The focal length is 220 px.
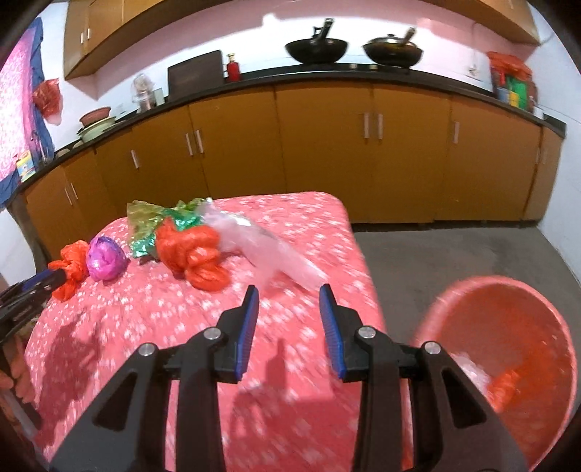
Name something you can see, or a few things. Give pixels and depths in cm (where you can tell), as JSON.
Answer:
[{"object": "purple ball", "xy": [107, 258], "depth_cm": 24.7}, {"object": "pink flowered table", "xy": [291, 225], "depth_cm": 32.5}, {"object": "large orange bag", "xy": [193, 251], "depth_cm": 23.2}, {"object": "clear plastic bag", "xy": [265, 247]}, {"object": "green wrapper", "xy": [160, 222]}, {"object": "small orange bag", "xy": [73, 265]}]

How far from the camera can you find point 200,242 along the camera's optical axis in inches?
9.29

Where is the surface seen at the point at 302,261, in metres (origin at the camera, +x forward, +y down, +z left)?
(0.224, 0.025, -0.013)

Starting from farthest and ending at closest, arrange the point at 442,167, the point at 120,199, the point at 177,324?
the point at 120,199 > the point at 442,167 > the point at 177,324

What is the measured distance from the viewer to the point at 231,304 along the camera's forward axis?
0.731 ft

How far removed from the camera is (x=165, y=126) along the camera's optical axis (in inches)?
32.67

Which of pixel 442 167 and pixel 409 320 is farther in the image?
pixel 442 167

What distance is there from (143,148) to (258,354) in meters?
1.160

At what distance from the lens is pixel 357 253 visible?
27.1cm

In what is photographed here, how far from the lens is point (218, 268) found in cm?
24.0

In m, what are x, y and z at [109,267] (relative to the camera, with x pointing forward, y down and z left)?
(0.248, 0.044, 0.265)

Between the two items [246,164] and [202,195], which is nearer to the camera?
[246,164]

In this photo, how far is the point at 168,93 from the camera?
1133mm

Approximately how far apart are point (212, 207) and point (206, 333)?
228 millimetres

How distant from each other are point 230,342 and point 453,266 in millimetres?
1103

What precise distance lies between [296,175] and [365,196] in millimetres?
331

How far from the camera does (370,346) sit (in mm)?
70

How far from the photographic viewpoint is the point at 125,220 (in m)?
0.418
